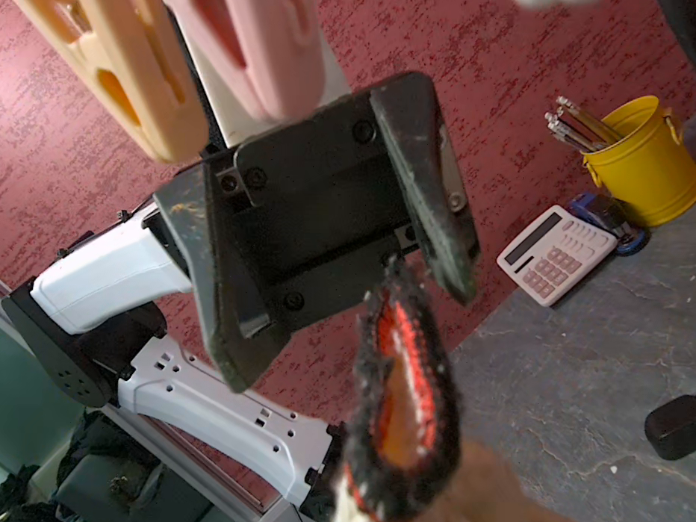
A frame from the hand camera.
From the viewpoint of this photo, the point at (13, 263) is 72.0 cm away.
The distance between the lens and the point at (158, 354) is 46.8 cm.
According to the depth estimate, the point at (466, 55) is 73.1 cm from the camera.
